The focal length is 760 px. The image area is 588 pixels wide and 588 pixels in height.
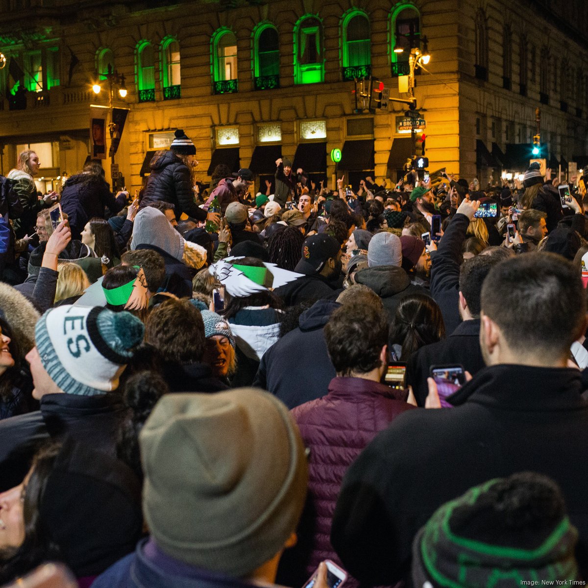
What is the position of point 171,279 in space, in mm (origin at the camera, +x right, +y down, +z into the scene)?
(-1068, -126, 6645)

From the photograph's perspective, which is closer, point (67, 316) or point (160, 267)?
point (67, 316)

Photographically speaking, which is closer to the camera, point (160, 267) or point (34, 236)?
point (160, 267)

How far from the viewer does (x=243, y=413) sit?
1.73 metres

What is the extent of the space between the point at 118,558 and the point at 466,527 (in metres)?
1.25

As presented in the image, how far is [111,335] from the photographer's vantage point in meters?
3.16

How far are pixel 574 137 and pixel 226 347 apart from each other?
162ft

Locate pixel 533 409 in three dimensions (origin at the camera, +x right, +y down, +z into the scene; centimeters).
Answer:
(72, 35, 230)

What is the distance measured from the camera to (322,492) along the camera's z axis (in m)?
3.35

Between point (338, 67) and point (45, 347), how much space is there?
3009 centimetres

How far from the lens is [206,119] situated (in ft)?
114

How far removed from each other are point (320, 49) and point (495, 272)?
3168 centimetres

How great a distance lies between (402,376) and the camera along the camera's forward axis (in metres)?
3.70

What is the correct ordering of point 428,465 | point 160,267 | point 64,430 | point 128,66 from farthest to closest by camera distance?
1. point 128,66
2. point 160,267
3. point 64,430
4. point 428,465

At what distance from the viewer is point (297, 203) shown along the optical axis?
15.9 meters

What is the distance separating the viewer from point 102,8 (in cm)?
3656

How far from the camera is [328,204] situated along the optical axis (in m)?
11.3

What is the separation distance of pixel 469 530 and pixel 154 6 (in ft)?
121

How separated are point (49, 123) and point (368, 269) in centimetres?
3476

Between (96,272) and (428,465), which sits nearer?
(428,465)

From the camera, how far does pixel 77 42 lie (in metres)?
37.7

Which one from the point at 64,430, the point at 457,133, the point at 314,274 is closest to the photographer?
the point at 64,430

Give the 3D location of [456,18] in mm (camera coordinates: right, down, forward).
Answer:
(6162, -10406, 28891)
